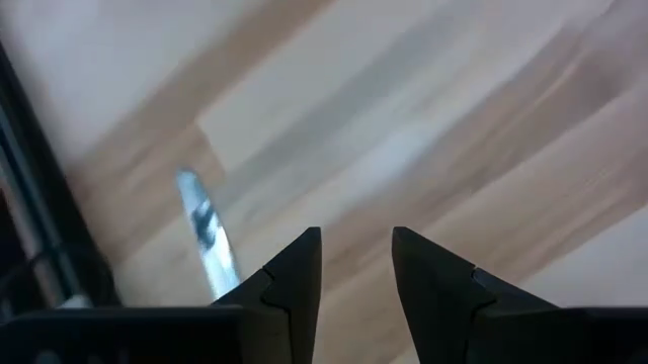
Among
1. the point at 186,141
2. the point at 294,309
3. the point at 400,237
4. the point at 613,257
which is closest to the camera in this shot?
the point at 294,309

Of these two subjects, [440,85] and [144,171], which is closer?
[440,85]

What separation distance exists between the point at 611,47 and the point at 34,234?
342 millimetres

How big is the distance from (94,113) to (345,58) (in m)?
0.18

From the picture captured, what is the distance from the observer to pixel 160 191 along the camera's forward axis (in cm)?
20.8

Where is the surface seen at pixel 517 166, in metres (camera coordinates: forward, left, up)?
(0.162, -0.095, 0.010)

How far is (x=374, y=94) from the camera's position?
0.18m

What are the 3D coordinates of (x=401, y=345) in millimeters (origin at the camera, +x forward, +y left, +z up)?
(166, -38, -81)

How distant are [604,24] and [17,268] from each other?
14.12 inches

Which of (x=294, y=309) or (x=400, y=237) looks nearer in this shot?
(x=294, y=309)

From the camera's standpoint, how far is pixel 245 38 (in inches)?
8.09

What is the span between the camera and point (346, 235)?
0.585ft

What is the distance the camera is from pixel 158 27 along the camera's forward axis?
8.74 inches

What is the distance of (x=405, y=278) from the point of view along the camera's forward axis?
3.64 inches

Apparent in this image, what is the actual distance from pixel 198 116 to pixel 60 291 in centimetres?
13.4

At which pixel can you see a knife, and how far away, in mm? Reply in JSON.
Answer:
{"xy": [208, 238], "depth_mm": 197}

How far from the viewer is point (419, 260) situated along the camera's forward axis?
0.269 ft

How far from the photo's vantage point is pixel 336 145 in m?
0.18
